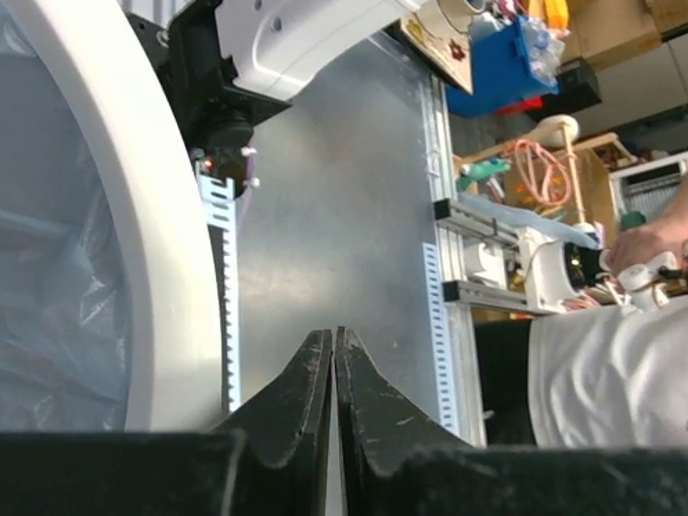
Depth to pixel (346, 281), please.
24.6 inches.

Give the depth of pixel (342, 86) relative to the camera.
27.6 inches.

What is the depth separation between pixel (348, 2) and pixel (536, 318), the farther of the two?
27.7 inches.

